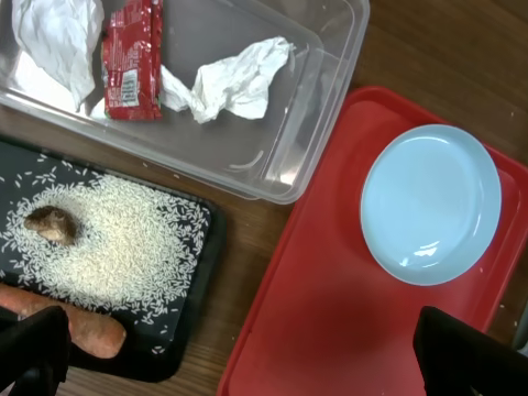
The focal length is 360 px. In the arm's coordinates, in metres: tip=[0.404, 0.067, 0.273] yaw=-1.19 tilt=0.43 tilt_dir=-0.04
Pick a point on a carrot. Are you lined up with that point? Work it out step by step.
Carrot: at (102, 332)
Going straight down, the gripper lands at: (193, 213)
Error right in the picture ≈ -0.087 m
Error up in the picture ≈ -0.109 m
Picture right, in the arm's axes = (cos(yaw), sin(yaw)) = (cos(-1.19), sin(-1.19)) = (0.372, -0.928)
Picture up, in the arm's axes = (-sin(yaw), cos(yaw)) = (0.928, 0.372)
Move = error right × picture right + error up × picture up = -0.087 × (0.372, -0.928) + (-0.109) × (0.928, 0.372) = (-0.134, 0.040) m
Target = tip + move = (0.404, 0.067) + (-0.134, 0.040) = (0.270, 0.107) m
Length of the move = √((-0.134)² + 0.040²) = 0.140 m
Lined up (within 0.02 m)? 0.140 ≥ 0.02, so no
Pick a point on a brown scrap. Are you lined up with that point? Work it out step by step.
Brown scrap: at (52, 223)
Going straight down, the gripper lands at: (193, 213)
Error right in the picture ≈ -0.128 m
Error up in the picture ≈ -0.005 m
Picture right, in the arm's axes = (cos(yaw), sin(yaw)) = (cos(-1.19), sin(-1.19)) = (0.372, -0.928)
Picture up, in the arm's axes = (-sin(yaw), cos(yaw)) = (0.928, 0.372)
Move = error right × picture right + error up × picture up = -0.128 × (0.372, -0.928) + (-0.005) × (0.928, 0.372) = (-0.052, 0.117) m
Target = tip + move = (0.404, 0.067) + (-0.052, 0.117) = (0.352, 0.184) m
Length of the move = √((-0.052)² + 0.117²) = 0.128 m
Lined up (within 0.02 m)? 0.128 ≥ 0.02, so no
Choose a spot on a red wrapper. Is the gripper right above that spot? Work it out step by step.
Red wrapper: at (131, 59)
Going straight down, the gripper lands at: (193, 213)
Error right in the picture ≈ -0.058 m
Error up in the picture ≈ 0.145 m
Picture right, in the arm's axes = (cos(yaw), sin(yaw)) = (cos(-1.19), sin(-1.19)) = (0.372, -0.928)
Picture up, in the arm's axes = (-sin(yaw), cos(yaw)) = (0.928, 0.372)
Move = error right × picture right + error up × picture up = -0.058 × (0.372, -0.928) + 0.145 × (0.928, 0.372) = (0.113, 0.108) m
Target = tip + move = (0.404, 0.067) + (0.113, 0.108) = (0.517, 0.175) m
Length of the move = √(0.113² + 0.108²) = 0.156 m
Lined up (within 0.02 m)? 0.156 ≥ 0.02, so no
